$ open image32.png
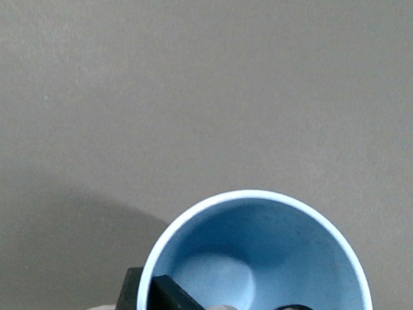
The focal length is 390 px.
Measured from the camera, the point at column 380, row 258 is 28.2 centimetres away.
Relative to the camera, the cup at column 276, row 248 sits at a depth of 18.8 centimetres.
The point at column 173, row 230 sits 14.0 centimetres from the camera.
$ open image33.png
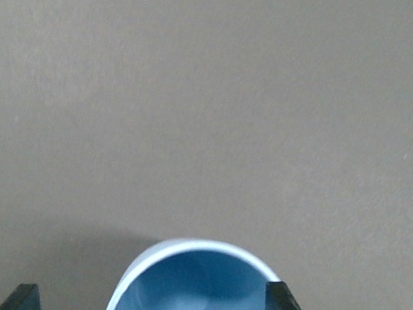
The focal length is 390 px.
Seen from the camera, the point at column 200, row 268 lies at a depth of 24.6 centimetres.
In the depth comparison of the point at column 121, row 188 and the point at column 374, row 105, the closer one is the point at column 121, row 188.
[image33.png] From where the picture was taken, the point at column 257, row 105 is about 27.7 centimetres away.
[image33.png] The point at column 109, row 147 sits 25.3 centimetres from the camera.
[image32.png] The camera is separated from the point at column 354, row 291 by 15.0 centimetres.
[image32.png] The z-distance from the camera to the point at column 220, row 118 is 26.5 centimetres.
